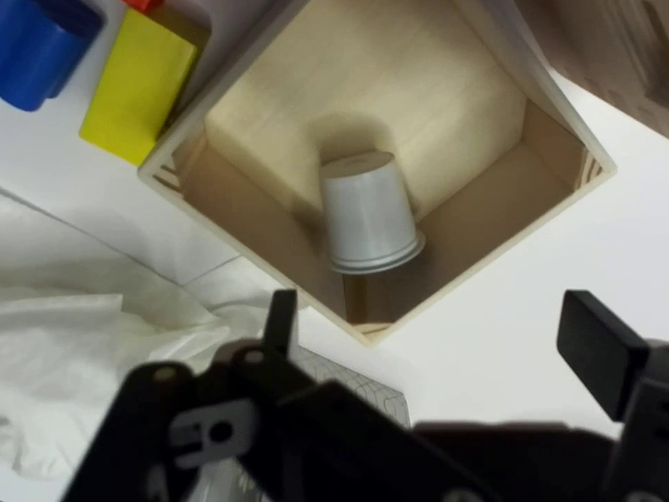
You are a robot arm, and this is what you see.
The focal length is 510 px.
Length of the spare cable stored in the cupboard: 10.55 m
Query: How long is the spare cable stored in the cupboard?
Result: 10.55 m
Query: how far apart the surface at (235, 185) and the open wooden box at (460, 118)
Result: Looks like 11.1 cm.
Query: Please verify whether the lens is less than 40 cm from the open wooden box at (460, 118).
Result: yep
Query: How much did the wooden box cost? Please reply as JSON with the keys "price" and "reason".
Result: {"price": null, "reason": "The photo doesn't show what the box cost, so I can't tell."}
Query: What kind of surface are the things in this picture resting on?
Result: A white, flat surface.
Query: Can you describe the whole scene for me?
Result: A pale wooden box sits open on a white surface with a light-coloured cup lying inside it. Yellow and blue objects are near the upper left, and crumpled white material lies at the lower left. Black gripper parts reach in from the bottom and right edges.
